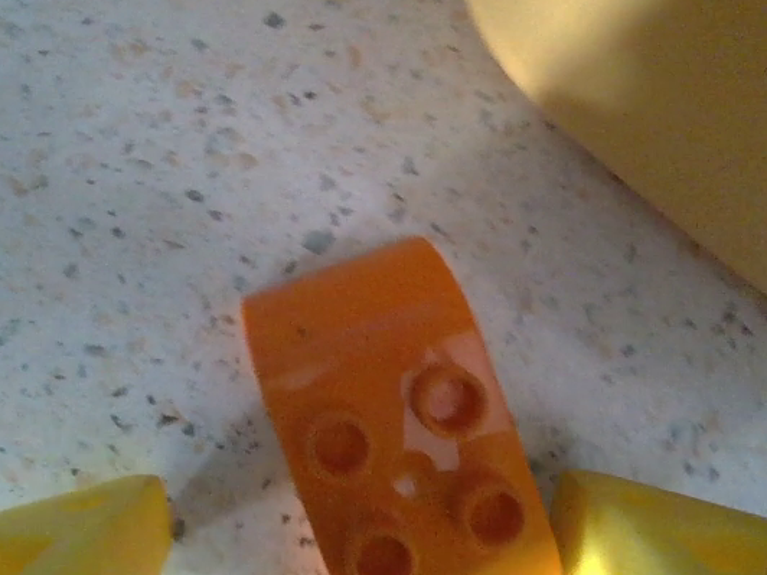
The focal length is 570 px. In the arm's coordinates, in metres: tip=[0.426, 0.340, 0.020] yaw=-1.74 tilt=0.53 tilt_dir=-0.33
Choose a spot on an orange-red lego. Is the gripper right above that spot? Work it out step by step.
Orange-red lego: at (397, 473)
Going straight down, the gripper lands at: (356, 499)
Offset right in the image ≈ 0.004 m
Offset up in the image ≈ 0.009 m
Image right, in the arm's axes = (cos(yaw), sin(yaw)) = (cos(-1.74), sin(-1.74)) = (-0.168, -0.986)
Image up, in the arm's axes = (-sin(yaw), cos(yaw)) = (0.986, -0.168)
Move = offset right * image right + offset up * image up = 0.004 * (-0.168, -0.986) + 0.009 * (0.986, -0.168) = (0.008, -0.005) m
Target = tip + move = (0.426, 0.340) + (0.008, -0.005) = (0.434, 0.335) m
Length of the move = sqrt(0.008^2 + (-0.005)^2) = 0.009 m
Lined up (within 0.02 m)? 0.009 < 0.02, so yes
